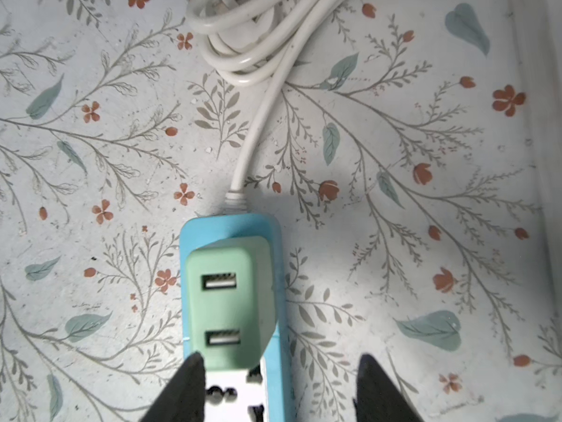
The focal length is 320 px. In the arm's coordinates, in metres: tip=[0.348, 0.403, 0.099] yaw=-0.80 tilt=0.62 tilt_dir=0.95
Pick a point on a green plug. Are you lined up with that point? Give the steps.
Green plug: pixel (229, 272)
Going straight down, the gripper lands at: (296, 308)
Gap right in the picture: about -0.019 m
Gap up in the picture: about 0.027 m
Picture right, in the arm's axes = (cos(yaw), sin(yaw)) = (cos(-0.80), sin(-0.80)) = (0.697, -0.717)
Picture up, in the arm's axes = (-sin(yaw), cos(yaw)) = (0.717, 0.697)
Move = gap right * picture right + gap up * picture up = -0.019 * (0.697, -0.717) + 0.027 * (0.717, 0.697) = (0.006, 0.032) m
Goal = tip + move = (0.348, 0.403) + (0.006, 0.032) = (0.354, 0.435) m
Distance to move = sqrt(0.006^2 + 0.032^2) = 0.033 m
Lined up (within 0.02 m)? 0.033 >= 0.02, so no
